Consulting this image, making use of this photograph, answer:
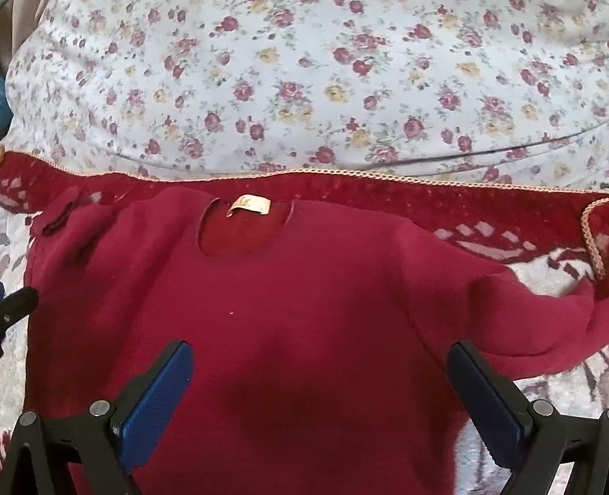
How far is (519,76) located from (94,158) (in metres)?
0.69

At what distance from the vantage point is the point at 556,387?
0.15 metres

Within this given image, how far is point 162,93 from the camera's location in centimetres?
37.0

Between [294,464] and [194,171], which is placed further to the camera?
[194,171]

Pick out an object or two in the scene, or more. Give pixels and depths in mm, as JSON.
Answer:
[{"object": "red sweater", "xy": [274, 326], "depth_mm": 206}, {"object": "floral quilt", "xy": [338, 47], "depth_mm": 317}]

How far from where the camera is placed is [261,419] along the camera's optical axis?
0.16 metres

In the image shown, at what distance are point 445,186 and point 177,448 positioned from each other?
0.38 metres

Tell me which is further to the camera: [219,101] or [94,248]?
[219,101]

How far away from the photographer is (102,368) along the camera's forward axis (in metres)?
0.18

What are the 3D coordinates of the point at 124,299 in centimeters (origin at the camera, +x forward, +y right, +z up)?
(22.6, -15.7, -4.4)

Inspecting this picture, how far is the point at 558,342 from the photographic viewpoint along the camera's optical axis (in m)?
0.14

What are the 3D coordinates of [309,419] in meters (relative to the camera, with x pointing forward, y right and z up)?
(0.156, 0.002, -0.100)

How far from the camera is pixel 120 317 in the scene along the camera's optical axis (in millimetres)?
213

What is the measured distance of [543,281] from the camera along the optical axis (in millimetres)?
228

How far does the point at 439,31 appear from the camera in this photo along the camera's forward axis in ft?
0.96

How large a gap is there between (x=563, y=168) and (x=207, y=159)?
50.6 cm

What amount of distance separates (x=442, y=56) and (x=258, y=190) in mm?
297

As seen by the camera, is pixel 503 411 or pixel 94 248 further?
pixel 94 248
